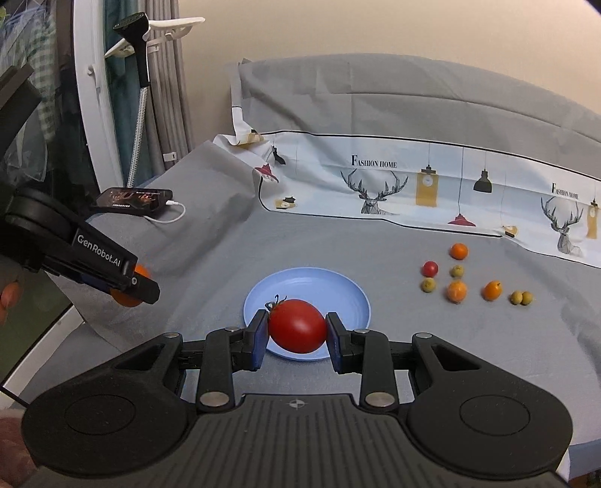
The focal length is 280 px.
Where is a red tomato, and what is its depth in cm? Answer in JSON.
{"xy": [297, 326], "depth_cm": 12.3}
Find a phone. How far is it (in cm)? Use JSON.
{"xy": [149, 202], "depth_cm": 43.1}
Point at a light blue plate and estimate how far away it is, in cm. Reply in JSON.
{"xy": [328, 290], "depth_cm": 47.6}
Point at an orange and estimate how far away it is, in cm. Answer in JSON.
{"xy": [460, 251], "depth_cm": 52.6}
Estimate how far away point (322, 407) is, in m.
0.055
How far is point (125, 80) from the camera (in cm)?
73.2
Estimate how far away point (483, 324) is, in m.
0.391
